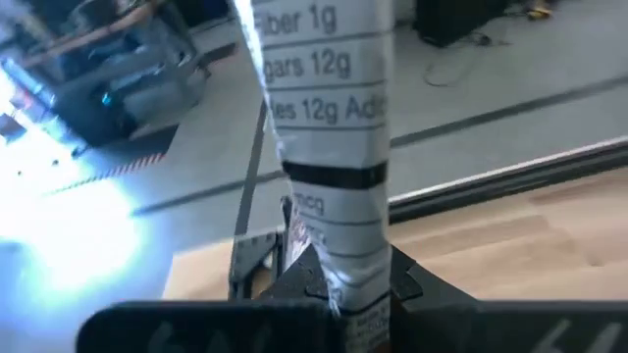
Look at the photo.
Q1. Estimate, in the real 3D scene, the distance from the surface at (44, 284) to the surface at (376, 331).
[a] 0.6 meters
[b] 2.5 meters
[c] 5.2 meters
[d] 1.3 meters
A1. [b]

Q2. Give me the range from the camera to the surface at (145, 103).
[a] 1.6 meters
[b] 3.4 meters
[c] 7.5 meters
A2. [b]

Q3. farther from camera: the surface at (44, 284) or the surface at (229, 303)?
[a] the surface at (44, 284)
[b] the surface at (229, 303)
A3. [a]

